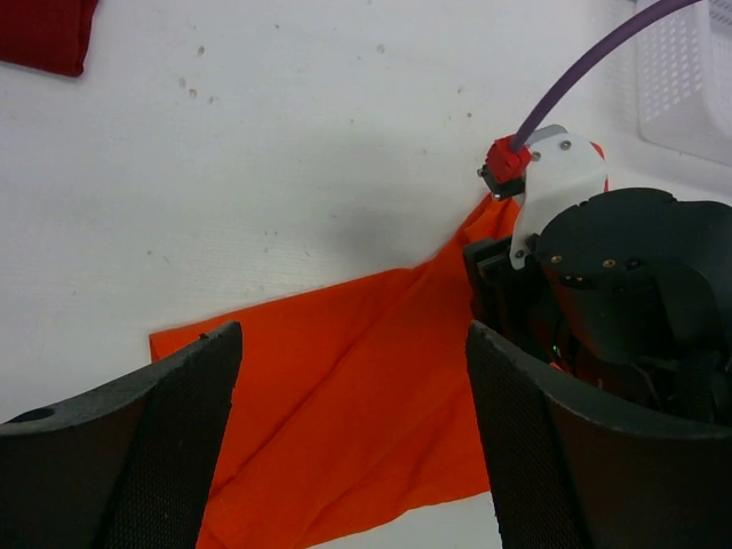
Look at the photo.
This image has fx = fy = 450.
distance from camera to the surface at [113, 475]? 8 cm.
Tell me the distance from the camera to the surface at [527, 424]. 9 cm.
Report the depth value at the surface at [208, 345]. 12 cm.
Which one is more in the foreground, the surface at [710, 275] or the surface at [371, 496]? The surface at [710, 275].
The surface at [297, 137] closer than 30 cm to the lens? No.
